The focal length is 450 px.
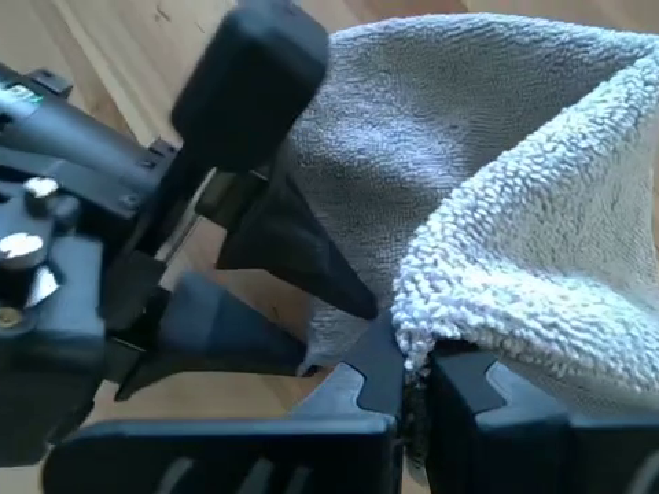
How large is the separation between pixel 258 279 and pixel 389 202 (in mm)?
78

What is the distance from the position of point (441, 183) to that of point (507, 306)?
0.09m

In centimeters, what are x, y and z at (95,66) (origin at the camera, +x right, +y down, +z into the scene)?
(-13.1, -10.2, 26.2)

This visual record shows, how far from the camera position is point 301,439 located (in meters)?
0.04

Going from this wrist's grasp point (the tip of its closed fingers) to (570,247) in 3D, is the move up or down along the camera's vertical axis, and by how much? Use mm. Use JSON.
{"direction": "up", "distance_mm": 19}

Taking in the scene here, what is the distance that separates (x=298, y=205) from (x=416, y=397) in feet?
0.35

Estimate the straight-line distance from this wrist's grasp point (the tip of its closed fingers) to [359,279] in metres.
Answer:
0.08

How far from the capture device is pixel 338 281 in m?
0.18

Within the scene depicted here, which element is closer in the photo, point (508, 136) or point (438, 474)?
point (438, 474)

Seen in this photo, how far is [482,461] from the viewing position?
0.178 feet

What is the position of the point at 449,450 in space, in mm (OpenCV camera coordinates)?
(19, 32, 69)

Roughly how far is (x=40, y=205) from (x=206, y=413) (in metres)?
0.14

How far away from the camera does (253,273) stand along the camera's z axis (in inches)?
8.78

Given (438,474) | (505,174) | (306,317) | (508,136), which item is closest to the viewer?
(438,474)

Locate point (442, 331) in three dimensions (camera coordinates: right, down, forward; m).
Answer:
(0.022, 0.016, 0.083)

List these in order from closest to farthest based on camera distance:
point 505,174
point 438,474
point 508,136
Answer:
point 438,474 < point 505,174 < point 508,136

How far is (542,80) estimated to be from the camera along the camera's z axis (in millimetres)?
149

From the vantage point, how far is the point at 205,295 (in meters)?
0.18

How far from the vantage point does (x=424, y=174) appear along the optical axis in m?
0.18

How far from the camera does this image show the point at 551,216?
0.11 meters

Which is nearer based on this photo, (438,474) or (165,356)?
(438,474)

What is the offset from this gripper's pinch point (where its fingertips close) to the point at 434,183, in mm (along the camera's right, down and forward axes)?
(22, -45, 68)

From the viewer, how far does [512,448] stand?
0.05 meters

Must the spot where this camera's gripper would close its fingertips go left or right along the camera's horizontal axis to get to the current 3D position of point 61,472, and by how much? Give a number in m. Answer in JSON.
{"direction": "left", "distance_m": 0.042}

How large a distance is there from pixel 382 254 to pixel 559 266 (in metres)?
0.08

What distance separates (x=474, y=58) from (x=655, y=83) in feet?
0.20

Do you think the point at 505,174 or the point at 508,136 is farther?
the point at 508,136
